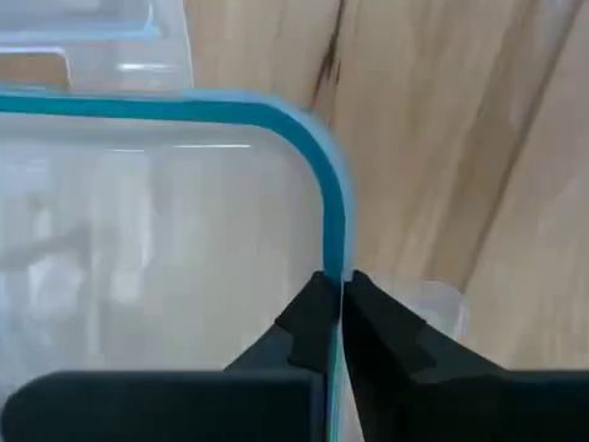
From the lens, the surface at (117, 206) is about 0.161m away.
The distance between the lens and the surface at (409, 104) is 0.131m.
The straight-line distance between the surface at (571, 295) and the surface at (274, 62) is 0.135m.
